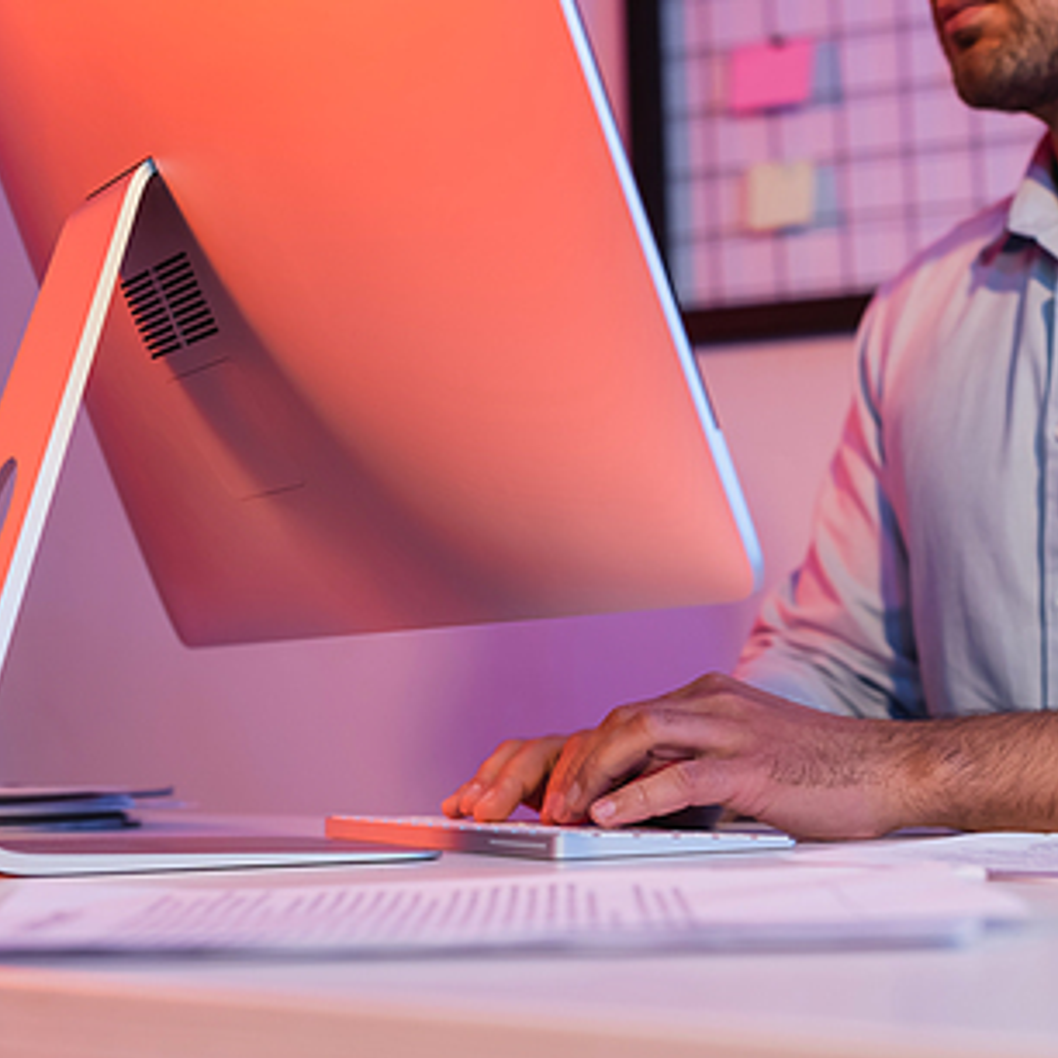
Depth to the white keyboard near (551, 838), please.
0.906m.

